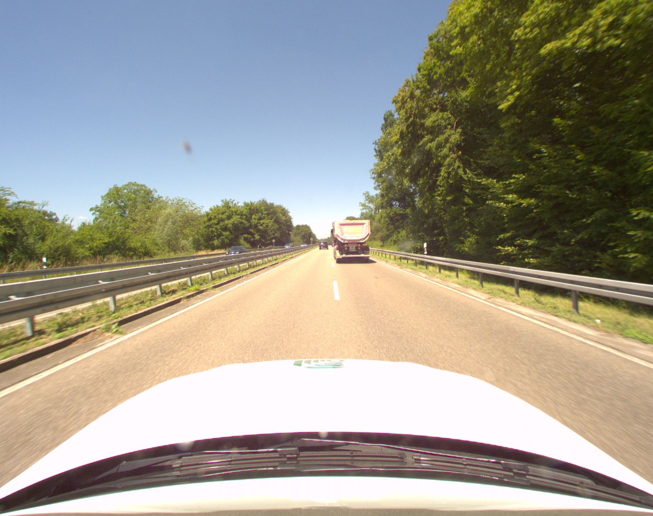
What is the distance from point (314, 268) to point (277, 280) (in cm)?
649

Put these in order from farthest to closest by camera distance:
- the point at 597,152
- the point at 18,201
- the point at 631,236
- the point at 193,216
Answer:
the point at 193,216
the point at 18,201
the point at 597,152
the point at 631,236

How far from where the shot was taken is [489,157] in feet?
38.3

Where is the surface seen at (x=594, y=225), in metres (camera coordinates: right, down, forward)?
(6.87, -0.84, 8.36)

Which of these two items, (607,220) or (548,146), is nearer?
(607,220)

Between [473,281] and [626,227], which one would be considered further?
[473,281]

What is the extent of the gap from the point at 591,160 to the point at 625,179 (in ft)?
2.75

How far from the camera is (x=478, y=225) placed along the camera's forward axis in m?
14.8

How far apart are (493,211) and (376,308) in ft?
21.0

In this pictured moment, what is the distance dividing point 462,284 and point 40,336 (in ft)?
36.4

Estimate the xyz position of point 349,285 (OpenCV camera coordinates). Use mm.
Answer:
(787, 944, 11443)

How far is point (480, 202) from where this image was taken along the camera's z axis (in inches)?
577

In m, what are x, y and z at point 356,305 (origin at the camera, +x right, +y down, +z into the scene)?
(0.70, 1.11, 7.71)

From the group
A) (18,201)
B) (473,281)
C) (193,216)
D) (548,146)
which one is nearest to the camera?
(548,146)

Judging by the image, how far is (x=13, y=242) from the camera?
2058cm

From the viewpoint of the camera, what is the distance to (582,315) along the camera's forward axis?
6541 millimetres

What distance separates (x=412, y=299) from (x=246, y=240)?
6869cm

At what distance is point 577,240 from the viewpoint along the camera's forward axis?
938 cm

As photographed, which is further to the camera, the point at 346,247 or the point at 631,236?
the point at 346,247

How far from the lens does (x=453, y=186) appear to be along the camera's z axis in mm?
18343

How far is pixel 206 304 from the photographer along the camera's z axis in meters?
8.15

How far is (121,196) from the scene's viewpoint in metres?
64.8

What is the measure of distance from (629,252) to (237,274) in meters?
13.1
